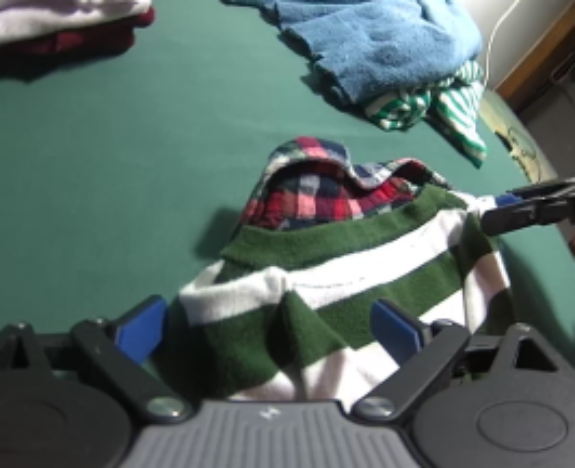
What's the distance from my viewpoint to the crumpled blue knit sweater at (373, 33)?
11.8 inches
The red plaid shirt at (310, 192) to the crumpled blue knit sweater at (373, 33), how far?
8.7 inches
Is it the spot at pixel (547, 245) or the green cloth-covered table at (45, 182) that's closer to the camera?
The green cloth-covered table at (45, 182)
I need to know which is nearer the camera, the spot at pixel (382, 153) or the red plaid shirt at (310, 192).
The red plaid shirt at (310, 192)
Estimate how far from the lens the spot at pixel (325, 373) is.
5.8 inches
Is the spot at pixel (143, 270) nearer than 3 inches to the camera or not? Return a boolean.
False
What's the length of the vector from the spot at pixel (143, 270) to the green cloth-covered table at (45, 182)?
2.9 inches
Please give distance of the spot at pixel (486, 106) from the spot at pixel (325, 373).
43.9 inches
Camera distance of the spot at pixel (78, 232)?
6.0 inches
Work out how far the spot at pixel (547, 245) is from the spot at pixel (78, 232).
19.7 inches
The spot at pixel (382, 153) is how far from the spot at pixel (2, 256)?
11.3 inches
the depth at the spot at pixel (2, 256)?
5.0 inches
